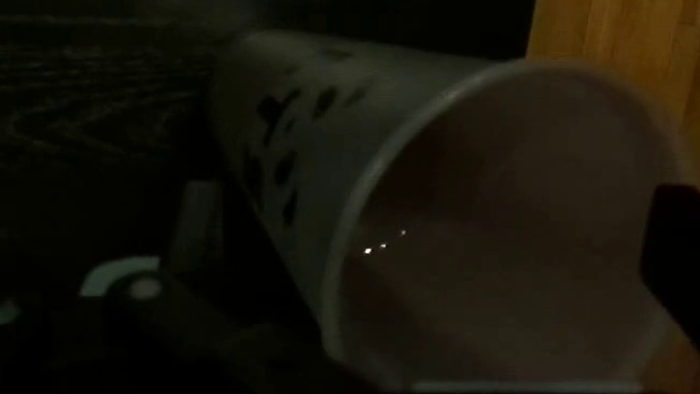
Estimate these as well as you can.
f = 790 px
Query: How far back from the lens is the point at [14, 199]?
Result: 11.7 inches
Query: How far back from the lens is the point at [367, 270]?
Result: 10.7 inches
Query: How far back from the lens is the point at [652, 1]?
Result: 52.7 inches
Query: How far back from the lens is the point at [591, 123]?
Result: 7.7 inches
